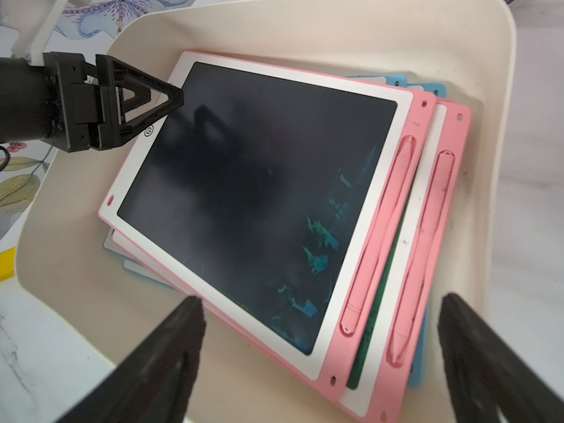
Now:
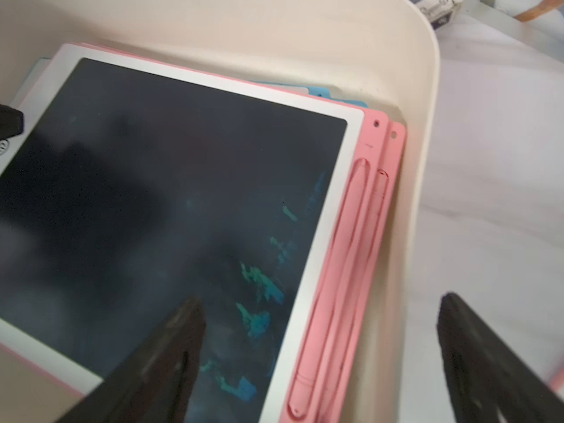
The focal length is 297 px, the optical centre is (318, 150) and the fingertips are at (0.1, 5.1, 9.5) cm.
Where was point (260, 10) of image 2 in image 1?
[337, 15]
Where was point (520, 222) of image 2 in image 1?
out of view
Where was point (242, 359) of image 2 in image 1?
[307, 287]
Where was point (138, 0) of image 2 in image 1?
[239, 24]
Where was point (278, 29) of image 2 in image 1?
[353, 29]
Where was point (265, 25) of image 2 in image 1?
[342, 27]
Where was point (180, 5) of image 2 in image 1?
[272, 23]
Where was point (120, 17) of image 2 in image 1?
[224, 35]
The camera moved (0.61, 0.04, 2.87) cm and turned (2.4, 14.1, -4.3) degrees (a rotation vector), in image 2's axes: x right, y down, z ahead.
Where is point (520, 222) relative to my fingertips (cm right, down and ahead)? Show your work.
Same point in image 1: out of view, so can't triangulate
Depth: about 17.9 cm
Right of the camera: about 12.2 cm
Down from the camera: about 4.1 cm
From the fingertips = (right, down, depth) - fingertips = (12.2, 4.1, 17.9) - (0.1, 5.1, 9.5) = (12.1, -1.0, 8.4) cm
Between the fingers? no
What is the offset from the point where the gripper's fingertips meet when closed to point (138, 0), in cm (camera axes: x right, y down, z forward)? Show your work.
Same point in image 1: (239, 24)
Lens distortion: small
Corrected for the turn = (239, 24) rotated by (-2.4, -14.1, 4.3) degrees = (166, 18)
Parallax in x = 166 - 138 = 28 px
Pixels from centre = 166 - 318 = -152 px
Depth = (focal length * move right - pixels from centre * move ahead) / parallax = (297 * 0.61 - (-152) * 2.87) / 28 = (181.17 - (-436.24)) / 28 = 617.41 / 28 = 22.1 cm
Right of the camera: about -13.4 cm
Down from the camera: about -10.4 cm
From the fingertips = (right, down, depth) - fingertips = (-13.4, -10.4, 22.1) - (0.1, 5.1, 9.5) = (-13.5, -15.5, 12.6) cm
Between the fingers? no
